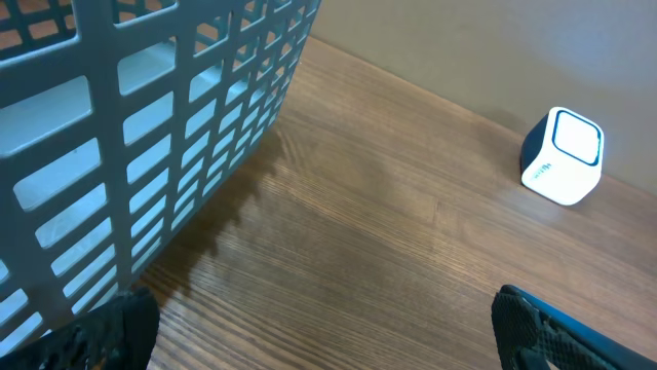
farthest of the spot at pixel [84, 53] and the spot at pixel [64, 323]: spot at pixel [64, 323]
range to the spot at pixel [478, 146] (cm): 53.5
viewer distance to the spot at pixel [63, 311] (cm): 14.4
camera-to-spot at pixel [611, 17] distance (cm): 47.1
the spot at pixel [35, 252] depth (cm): 10.6
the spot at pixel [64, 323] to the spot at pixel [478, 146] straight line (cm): 54.3
